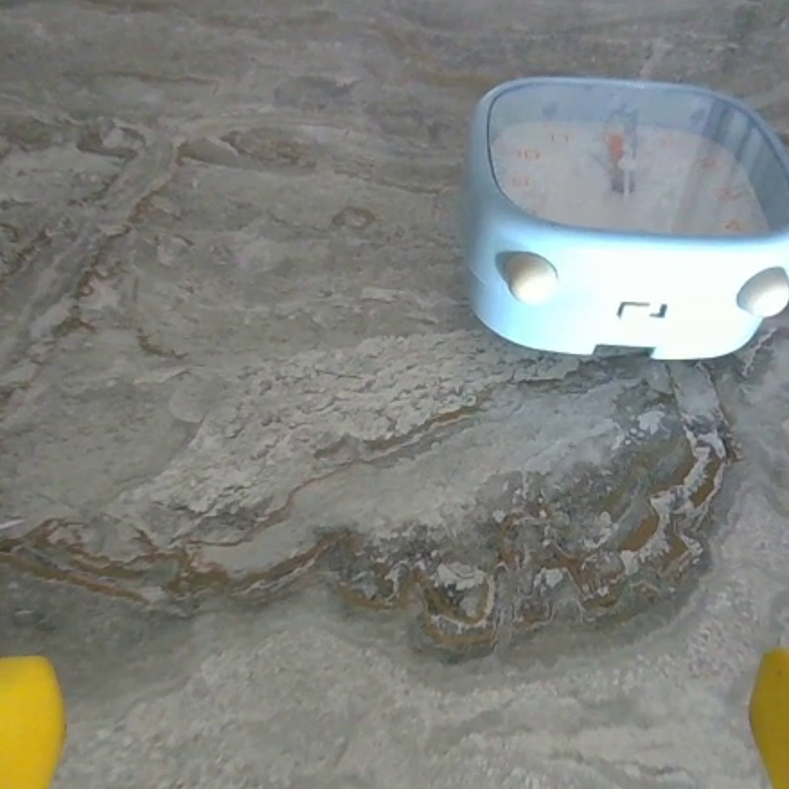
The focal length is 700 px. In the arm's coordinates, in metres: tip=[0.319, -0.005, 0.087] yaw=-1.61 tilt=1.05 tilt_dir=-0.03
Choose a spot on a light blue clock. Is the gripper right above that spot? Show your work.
Light blue clock: pixel (633, 216)
Going straight down, the gripper lands at: (412, 774)
Gap right in the picture ≈ 0.063 m
Gap up in the picture ≈ 0.131 m
Picture right, in the arm's axes = (cos(yaw), sin(yaw)) = (cos(-1.61), sin(-1.61)) = (-0.039, -0.999)
Picture up, in the arm's axes = (-sin(yaw), cos(yaw)) = (0.999, -0.039)
Move = gap right * picture right + gap up * picture up = 0.063 * (-0.039, -0.999) + 0.131 * (0.999, -0.039) = (0.128, -0.068) m
New position = tip + move = (0.319, -0.005) + (0.128, -0.068) = (0.447, -0.073) m
Length of the move = sqrt(0.128^2 + (-0.068)^2) = 0.145 m
Lined up (within 0.02 m)? 0.145 >= 0.02, so no
